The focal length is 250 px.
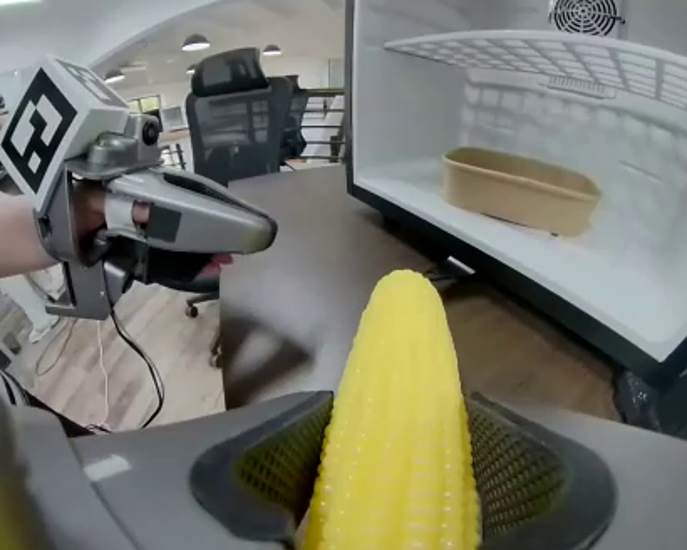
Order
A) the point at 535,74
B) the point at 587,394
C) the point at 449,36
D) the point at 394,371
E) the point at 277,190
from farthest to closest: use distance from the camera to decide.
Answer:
the point at 277,190 → the point at 535,74 → the point at 449,36 → the point at 587,394 → the point at 394,371

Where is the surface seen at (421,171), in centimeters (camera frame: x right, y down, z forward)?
(11.0, -15.2, 34.0)

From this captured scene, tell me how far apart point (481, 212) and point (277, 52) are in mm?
5016

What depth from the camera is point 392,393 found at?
3.55 inches

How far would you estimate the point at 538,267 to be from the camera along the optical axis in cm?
16.0

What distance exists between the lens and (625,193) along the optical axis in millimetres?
180

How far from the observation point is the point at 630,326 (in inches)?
4.00

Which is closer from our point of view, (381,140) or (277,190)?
(381,140)

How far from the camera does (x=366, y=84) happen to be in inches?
10.54

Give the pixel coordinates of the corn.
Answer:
(386, 468)

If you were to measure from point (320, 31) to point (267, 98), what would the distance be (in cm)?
388.9

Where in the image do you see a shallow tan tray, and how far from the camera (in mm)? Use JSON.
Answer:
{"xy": [518, 191], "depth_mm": 186}

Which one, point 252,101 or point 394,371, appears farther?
point 252,101

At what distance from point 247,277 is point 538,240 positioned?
11.58 inches

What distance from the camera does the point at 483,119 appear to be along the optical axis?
0.324 meters

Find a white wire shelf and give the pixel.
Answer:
(568, 57)

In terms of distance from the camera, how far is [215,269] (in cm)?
20.5

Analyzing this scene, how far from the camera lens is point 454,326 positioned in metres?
0.195

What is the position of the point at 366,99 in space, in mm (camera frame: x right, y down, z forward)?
(20, -220, 279)

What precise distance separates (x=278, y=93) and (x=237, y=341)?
3.472 feet
